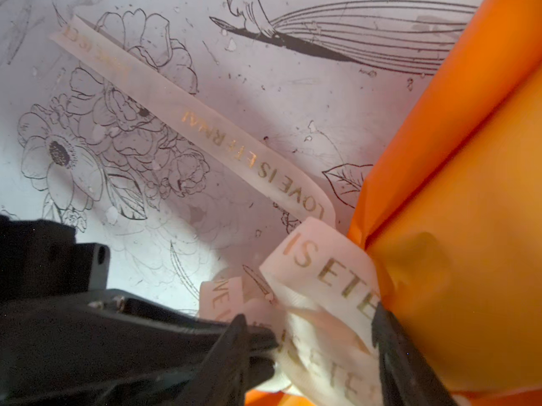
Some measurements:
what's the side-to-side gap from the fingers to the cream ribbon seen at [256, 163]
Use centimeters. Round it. left: 3 centimeters
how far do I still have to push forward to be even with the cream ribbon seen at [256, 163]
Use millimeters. about 97 millimeters
